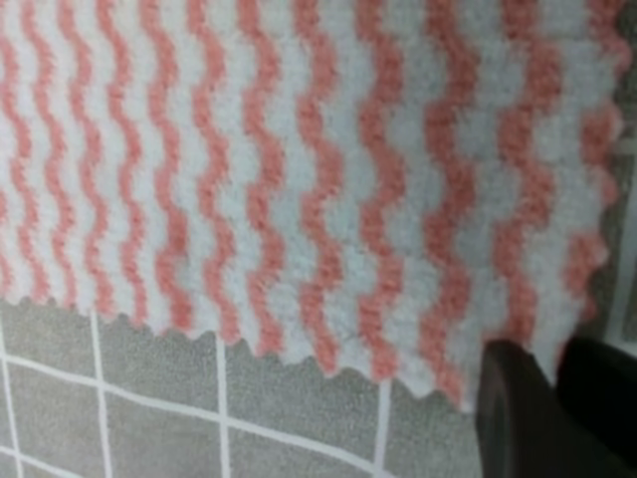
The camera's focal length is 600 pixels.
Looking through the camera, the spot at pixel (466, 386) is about 130 mm away.
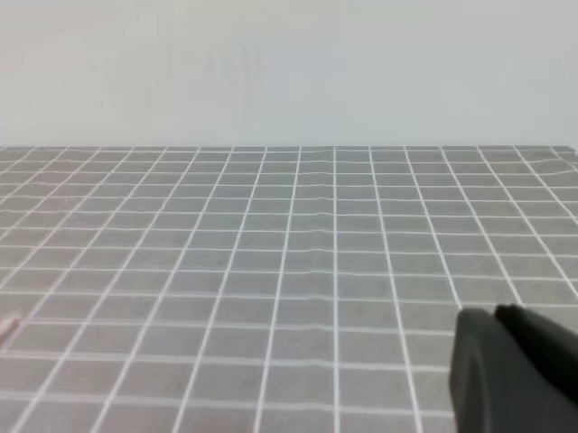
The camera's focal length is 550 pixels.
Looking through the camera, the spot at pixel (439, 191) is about 614 mm away.
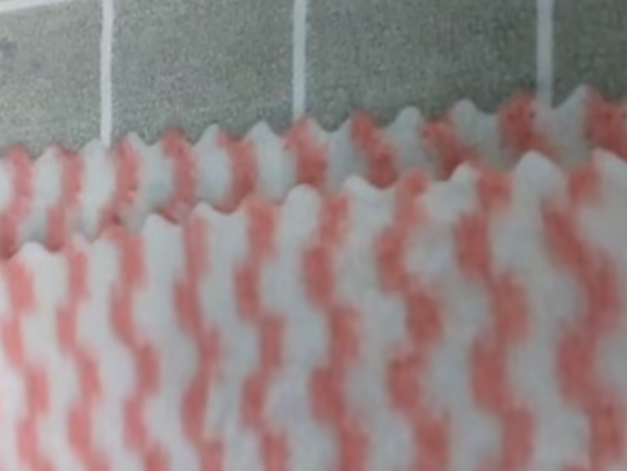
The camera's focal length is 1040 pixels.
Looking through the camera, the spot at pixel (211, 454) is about 195 mm away.
